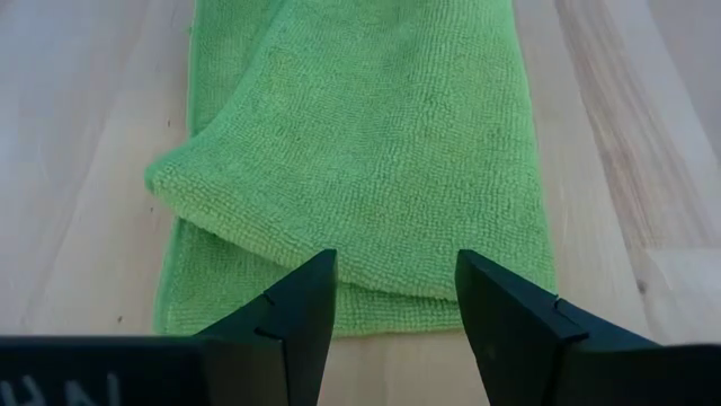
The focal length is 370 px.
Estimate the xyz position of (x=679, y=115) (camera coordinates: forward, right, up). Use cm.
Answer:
(16.3, 14.3, 4.1)

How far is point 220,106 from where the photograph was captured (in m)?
0.173

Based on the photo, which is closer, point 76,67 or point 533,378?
point 533,378

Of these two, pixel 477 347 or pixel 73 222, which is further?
pixel 73 222

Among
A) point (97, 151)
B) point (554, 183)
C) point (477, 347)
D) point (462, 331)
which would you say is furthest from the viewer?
point (97, 151)

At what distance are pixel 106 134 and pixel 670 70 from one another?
279 millimetres

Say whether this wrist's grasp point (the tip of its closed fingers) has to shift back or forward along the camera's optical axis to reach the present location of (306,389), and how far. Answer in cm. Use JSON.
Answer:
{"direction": "back", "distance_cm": 3.7}

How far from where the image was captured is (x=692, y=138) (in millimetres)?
158

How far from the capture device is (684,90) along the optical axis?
6.62 inches

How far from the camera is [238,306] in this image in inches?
5.36

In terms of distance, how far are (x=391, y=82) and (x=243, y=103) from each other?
6.7cm

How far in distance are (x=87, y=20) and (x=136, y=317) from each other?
19.0 centimetres

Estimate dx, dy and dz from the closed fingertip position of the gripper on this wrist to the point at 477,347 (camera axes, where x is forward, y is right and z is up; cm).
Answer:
(-2.2, 1.7, -1.5)

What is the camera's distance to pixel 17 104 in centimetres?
19.4

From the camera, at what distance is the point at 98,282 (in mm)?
149

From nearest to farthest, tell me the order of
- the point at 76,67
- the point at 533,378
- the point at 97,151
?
the point at 533,378
the point at 97,151
the point at 76,67

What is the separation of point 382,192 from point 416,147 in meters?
0.024

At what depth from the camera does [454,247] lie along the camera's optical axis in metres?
0.133

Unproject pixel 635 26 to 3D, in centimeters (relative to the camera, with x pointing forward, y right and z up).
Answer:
(18.6, 14.1, 9.3)

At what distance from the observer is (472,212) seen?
0.137 m

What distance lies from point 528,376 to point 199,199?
118 millimetres

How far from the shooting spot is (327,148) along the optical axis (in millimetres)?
155

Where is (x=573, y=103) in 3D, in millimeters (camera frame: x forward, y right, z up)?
(169, 98, 48)

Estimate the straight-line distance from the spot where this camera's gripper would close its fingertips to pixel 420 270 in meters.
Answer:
0.023

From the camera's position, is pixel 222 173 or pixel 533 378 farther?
pixel 222 173

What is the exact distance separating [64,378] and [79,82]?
0.733ft

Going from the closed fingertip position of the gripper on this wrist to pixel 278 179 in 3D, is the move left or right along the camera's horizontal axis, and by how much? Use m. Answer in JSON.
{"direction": "left", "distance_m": 0.044}
